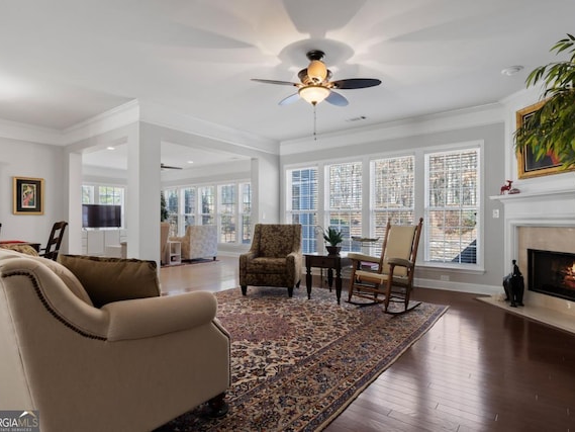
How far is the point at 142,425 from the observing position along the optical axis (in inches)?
60.8

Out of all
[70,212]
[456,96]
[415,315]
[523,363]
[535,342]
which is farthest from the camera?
[70,212]

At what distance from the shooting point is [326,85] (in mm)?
3308

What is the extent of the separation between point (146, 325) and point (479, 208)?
487 centimetres

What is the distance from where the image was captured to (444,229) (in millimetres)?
5280

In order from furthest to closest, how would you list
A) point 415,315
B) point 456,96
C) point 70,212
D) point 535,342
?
point 70,212
point 456,96
point 415,315
point 535,342

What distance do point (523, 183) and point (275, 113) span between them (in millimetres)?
3562

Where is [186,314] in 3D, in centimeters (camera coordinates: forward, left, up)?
(166, 48, -47)

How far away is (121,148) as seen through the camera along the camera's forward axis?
7667 millimetres

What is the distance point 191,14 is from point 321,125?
11.6 feet

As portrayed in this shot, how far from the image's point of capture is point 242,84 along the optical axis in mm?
4121

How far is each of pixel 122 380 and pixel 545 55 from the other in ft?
14.3

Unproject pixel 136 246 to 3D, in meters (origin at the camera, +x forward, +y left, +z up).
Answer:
(4.74, 2.05, -0.41)

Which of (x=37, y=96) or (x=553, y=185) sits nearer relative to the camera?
(x=553, y=185)

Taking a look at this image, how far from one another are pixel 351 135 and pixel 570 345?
4394 millimetres

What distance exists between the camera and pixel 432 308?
4064mm

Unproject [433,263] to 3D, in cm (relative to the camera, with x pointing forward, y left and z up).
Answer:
(533, -230, -75)

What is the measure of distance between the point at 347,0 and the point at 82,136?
17.4 feet

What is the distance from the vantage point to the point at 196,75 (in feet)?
12.7

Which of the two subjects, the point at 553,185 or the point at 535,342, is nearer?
the point at 535,342

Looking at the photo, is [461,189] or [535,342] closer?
[535,342]

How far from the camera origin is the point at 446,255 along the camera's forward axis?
5.24 meters

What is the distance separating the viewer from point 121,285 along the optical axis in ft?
5.30
